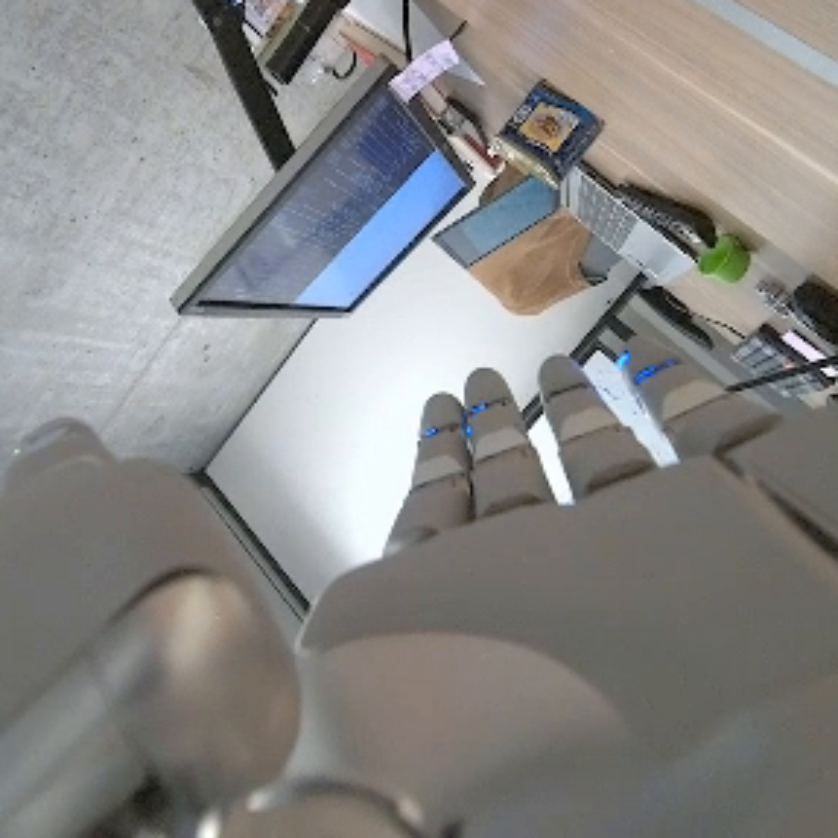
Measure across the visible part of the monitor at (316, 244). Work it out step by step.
Actual span ≈ 36.0 cm
Opposite edges: (257, 313), (428, 116)
Span in pixels = √((428 - 257)² + (313 - 116)²) = 261 px
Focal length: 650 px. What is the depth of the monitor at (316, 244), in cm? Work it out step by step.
Distance = focal length × actual span / span in pixels = 650 × 36.0 / 261 = 89.7 cm
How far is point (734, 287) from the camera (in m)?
0.897
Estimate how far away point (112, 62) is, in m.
1.302
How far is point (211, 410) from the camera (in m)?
2.537
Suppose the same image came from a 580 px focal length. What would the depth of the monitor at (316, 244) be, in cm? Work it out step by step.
Distance = focal length × actual span / span in pixels = 580 × 36.0 / 261 = 80.0 cm
